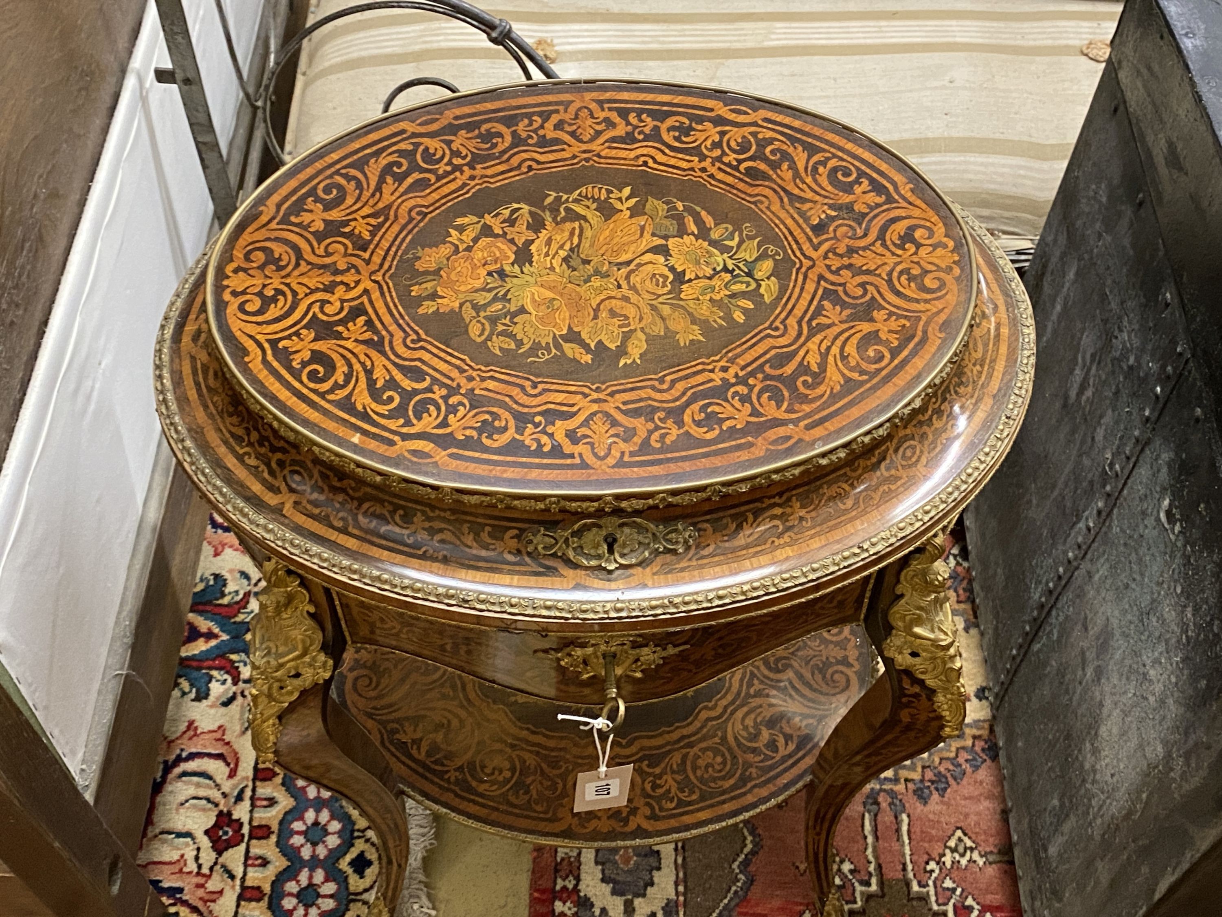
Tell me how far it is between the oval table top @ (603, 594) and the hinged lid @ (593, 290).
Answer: 24.0 centimeters
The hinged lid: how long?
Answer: 53.7 centimeters
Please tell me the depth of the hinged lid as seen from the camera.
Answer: 122.1 centimeters
